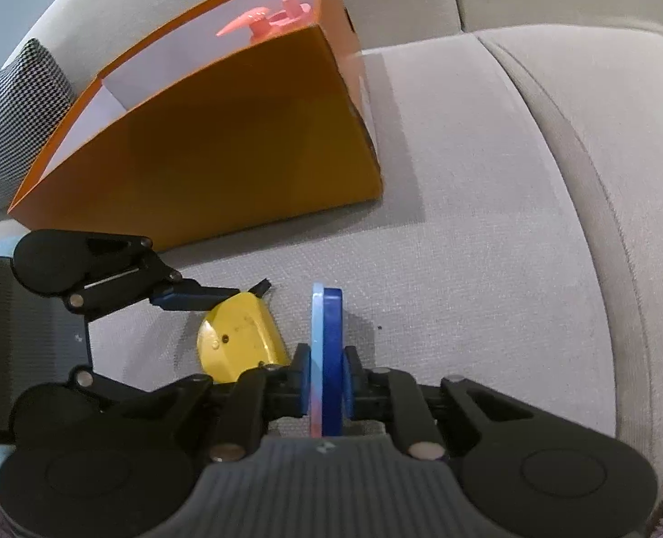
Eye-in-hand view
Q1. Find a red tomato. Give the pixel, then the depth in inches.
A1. There isn't a red tomato in this view.

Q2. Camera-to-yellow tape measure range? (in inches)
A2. 7.4 inches

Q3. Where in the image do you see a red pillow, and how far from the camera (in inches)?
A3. I don't see a red pillow.

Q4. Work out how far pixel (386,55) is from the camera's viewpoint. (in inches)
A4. 11.3 inches

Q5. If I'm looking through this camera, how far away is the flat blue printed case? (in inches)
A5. 5.6 inches

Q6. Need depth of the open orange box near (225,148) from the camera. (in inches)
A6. 6.8 inches

